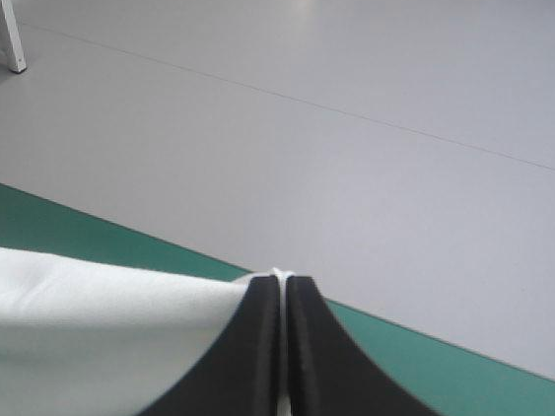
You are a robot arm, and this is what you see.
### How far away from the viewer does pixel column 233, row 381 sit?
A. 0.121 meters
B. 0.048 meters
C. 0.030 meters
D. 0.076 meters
D

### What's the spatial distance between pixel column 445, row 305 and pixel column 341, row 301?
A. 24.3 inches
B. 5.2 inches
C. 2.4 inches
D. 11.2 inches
B

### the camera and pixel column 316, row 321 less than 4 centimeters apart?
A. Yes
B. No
B

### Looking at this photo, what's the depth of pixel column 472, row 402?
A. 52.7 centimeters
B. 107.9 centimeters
A

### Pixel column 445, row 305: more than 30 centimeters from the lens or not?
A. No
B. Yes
B

